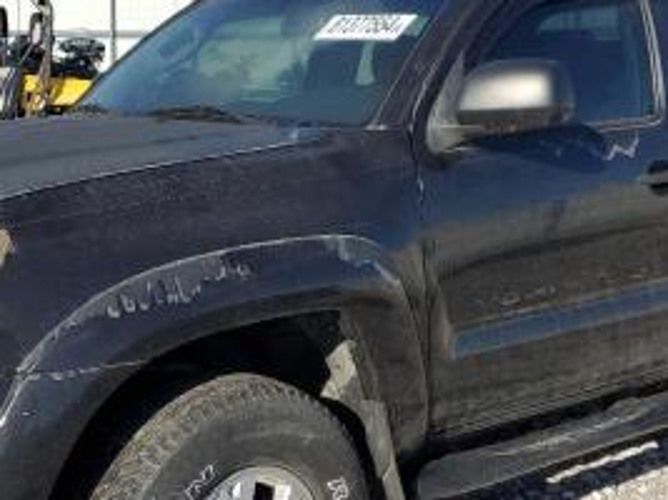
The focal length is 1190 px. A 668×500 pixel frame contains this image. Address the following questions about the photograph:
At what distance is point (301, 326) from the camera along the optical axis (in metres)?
3.00

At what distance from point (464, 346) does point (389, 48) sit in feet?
2.86

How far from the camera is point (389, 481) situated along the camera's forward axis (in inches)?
121

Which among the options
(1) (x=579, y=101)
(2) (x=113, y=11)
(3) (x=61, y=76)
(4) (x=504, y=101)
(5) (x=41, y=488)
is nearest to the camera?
(5) (x=41, y=488)

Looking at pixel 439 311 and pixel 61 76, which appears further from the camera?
pixel 61 76

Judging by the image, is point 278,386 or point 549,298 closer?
point 278,386

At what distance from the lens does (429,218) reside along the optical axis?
311cm

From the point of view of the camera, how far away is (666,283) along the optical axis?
3775 millimetres

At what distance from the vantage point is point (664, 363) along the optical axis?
3.88 meters

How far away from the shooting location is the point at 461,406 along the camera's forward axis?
3.29m

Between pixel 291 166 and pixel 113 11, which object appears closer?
pixel 291 166

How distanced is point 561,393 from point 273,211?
1.24 m

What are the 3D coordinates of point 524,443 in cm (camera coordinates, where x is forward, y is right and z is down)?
(343, 56, 57)

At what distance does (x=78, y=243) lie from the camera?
8.42 ft

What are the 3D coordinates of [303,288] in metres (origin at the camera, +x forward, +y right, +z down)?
(2.80, -0.07, 0.09)

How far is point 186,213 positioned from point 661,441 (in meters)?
2.92

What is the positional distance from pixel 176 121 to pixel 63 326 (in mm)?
1135

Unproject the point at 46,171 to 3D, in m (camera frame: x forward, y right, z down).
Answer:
(2.78, -0.67, -0.18)

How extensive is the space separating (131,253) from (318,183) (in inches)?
21.8

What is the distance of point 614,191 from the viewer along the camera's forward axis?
3.56 meters

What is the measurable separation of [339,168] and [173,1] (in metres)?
22.5

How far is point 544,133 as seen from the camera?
3.43 meters

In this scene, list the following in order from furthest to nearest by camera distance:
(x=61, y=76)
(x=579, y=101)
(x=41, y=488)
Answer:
(x=61, y=76) > (x=579, y=101) > (x=41, y=488)
